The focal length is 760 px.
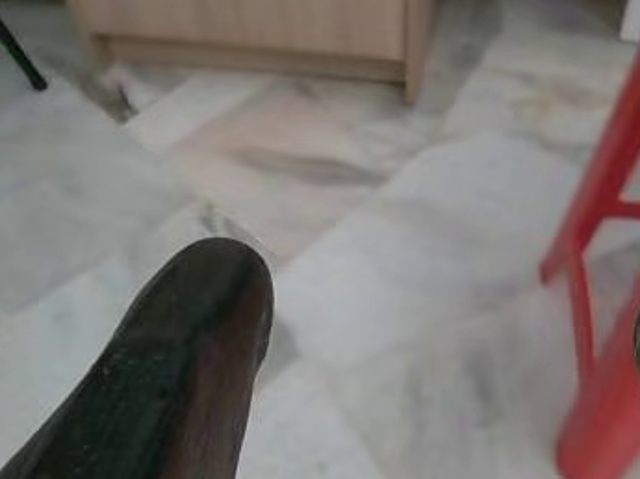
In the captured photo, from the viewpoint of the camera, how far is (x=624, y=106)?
0.736m

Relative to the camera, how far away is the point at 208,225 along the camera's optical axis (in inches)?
42.82

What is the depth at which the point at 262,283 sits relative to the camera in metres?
0.105

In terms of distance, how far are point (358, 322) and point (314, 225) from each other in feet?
0.586

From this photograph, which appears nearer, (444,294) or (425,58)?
(444,294)

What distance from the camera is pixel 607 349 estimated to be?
0.694m

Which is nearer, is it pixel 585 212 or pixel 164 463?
pixel 164 463

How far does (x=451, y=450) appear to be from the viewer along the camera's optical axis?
2.754ft

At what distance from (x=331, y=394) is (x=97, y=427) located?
33.52 inches

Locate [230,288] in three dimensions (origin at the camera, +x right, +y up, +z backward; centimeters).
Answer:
(-1.0, -0.6, -9.1)

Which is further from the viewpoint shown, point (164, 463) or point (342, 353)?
point (342, 353)

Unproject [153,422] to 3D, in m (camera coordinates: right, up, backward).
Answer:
(-0.014, -0.015, -0.064)

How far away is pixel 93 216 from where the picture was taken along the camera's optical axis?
111.8 cm

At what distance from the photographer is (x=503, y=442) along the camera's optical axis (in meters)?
0.841

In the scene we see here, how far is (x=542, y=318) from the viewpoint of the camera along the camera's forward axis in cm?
94.4

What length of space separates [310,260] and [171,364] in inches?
37.88

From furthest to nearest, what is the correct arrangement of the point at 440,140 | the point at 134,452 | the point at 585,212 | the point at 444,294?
the point at 440,140 → the point at 444,294 → the point at 585,212 → the point at 134,452

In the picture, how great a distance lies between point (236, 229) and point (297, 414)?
1.006 ft

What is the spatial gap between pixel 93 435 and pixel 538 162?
1.136 m

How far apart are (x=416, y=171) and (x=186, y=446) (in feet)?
3.563

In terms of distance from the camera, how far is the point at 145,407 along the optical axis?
0.066 metres

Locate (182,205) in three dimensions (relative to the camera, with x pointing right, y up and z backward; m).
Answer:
(-0.197, 0.049, -1.119)

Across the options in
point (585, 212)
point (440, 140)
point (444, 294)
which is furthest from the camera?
point (440, 140)
